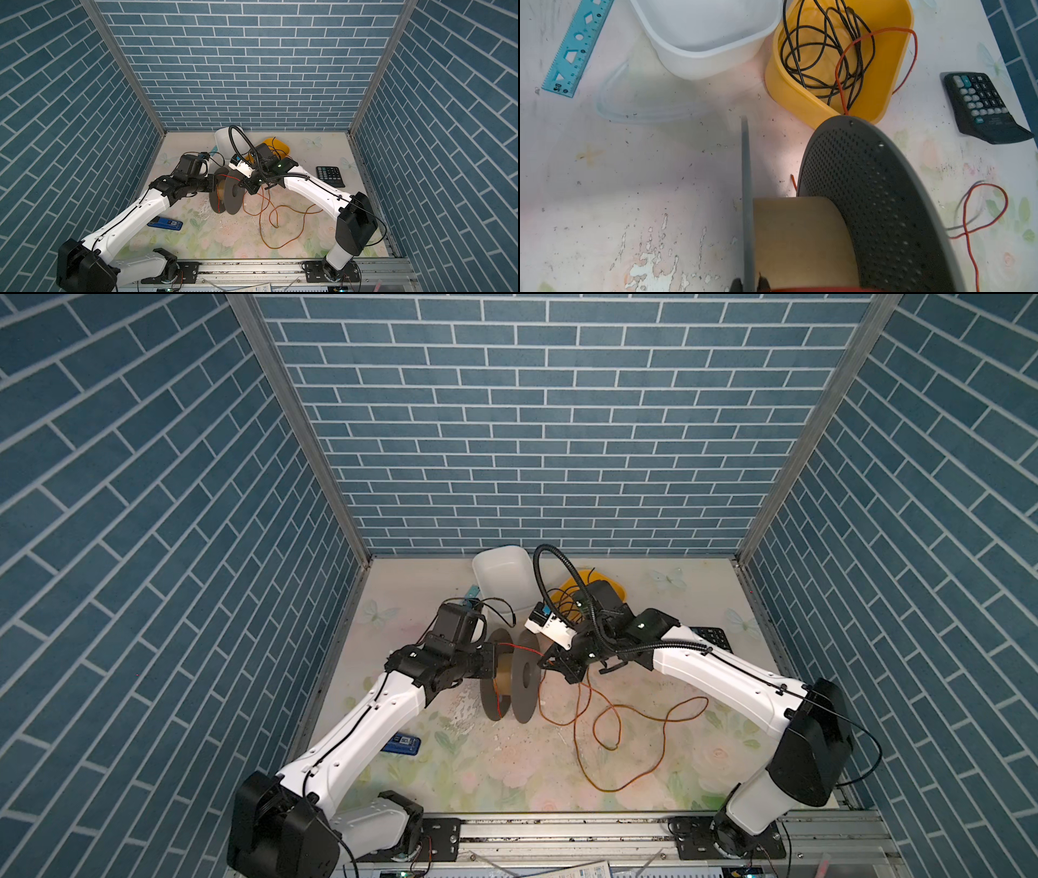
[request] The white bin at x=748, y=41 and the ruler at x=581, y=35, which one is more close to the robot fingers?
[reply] Should be the white bin.
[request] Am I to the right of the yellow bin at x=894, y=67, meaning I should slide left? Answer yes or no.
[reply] no
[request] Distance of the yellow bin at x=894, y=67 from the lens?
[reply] Estimated at 28.6 centimeters.
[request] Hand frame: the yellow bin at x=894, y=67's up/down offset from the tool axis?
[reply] Nudge it 7.0 centimeters up.
